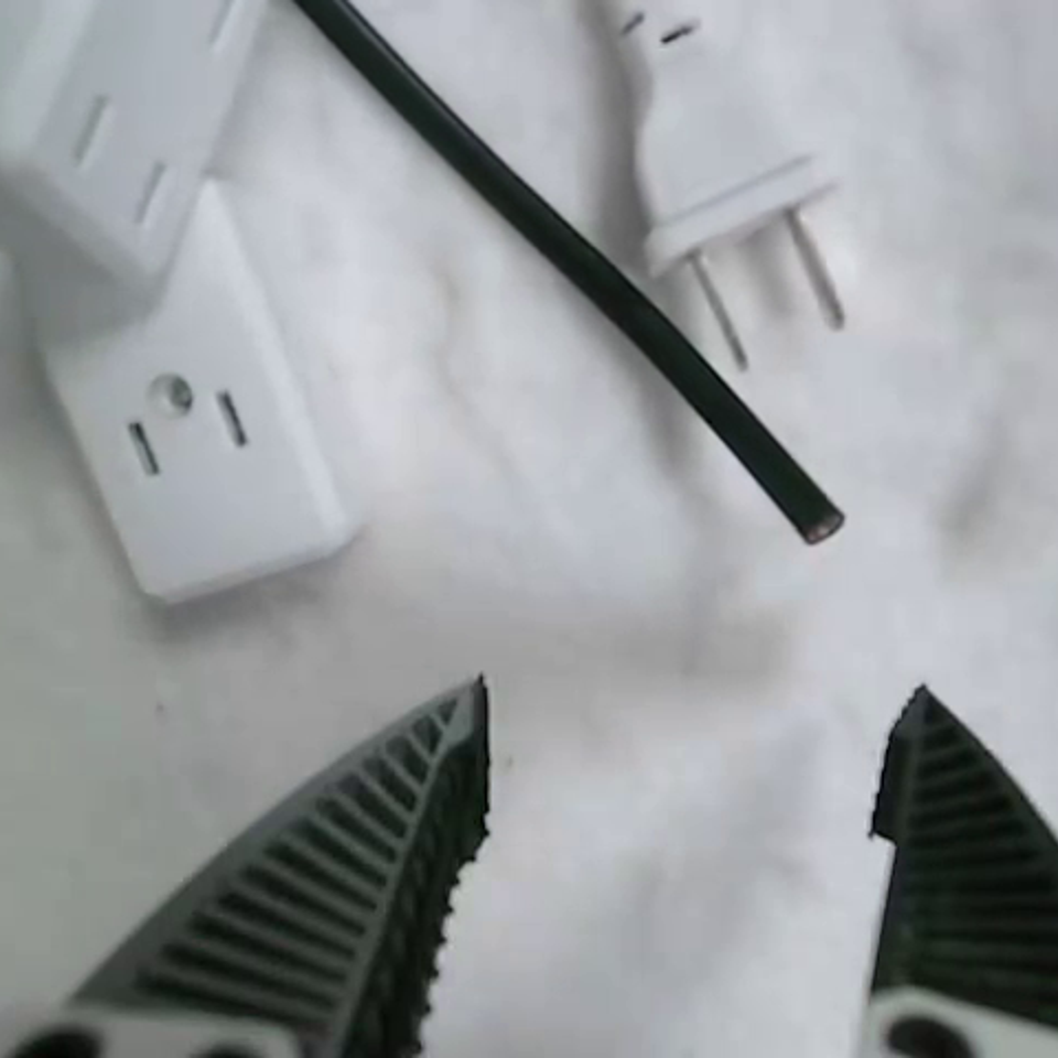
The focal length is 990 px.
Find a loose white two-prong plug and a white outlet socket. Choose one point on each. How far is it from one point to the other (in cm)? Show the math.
Loose white two-prong plug: pixel (732, 166), depth ≈ 11.9 cm
White outlet socket: pixel (203, 441), depth ≈ 12.3 cm
Difference in the image plane ≈ 7.2 cm
Depth difference = 12.3 − 11.9 = 0.4 cm
Straight-line distance = √(difference in the image plane² + depth difference²) = √(7.2² + 0.4²) = 7.2 cm
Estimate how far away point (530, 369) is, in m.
0.136
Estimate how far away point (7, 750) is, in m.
0.160
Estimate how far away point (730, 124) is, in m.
0.119
